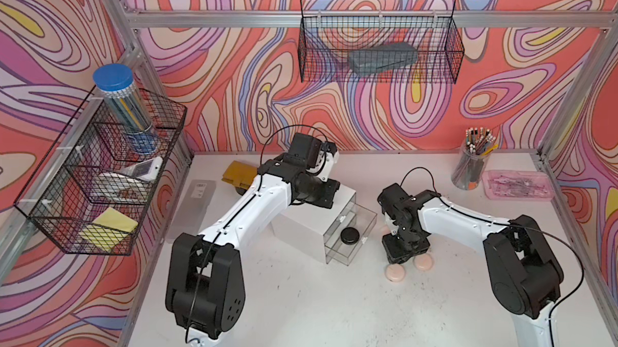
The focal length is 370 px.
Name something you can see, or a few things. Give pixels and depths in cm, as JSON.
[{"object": "blue lid pencil tube", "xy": [116, 83], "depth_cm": 71.1}, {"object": "dark grey item in basket", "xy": [377, 56], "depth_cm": 89.6}, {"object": "clear pen holder cup", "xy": [470, 173], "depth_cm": 110.1}, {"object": "white item in basket", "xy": [147, 170], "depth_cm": 74.2}, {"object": "pink transparent pencil case", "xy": [500, 184], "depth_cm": 113.9}, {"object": "yellow sticky notes pad", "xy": [111, 228], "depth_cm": 64.0}]
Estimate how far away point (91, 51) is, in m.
0.813
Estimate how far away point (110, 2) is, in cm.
85.3
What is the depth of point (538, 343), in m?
0.594
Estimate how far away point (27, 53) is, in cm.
65.1
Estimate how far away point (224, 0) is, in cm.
89.8
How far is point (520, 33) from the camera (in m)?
0.972
